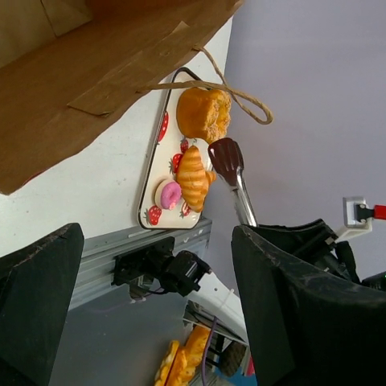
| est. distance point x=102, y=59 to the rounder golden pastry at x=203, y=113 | 0.39 m. |
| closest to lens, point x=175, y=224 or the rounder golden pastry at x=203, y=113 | The rounder golden pastry at x=203, y=113. |
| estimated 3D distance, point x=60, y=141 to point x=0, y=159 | 0.04 m. |
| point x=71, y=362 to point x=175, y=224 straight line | 0.38 m. |
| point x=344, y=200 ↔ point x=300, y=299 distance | 0.41 m. |
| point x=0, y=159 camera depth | 0.19 m. |
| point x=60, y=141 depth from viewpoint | 0.19 m. |
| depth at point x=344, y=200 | 0.45 m. |
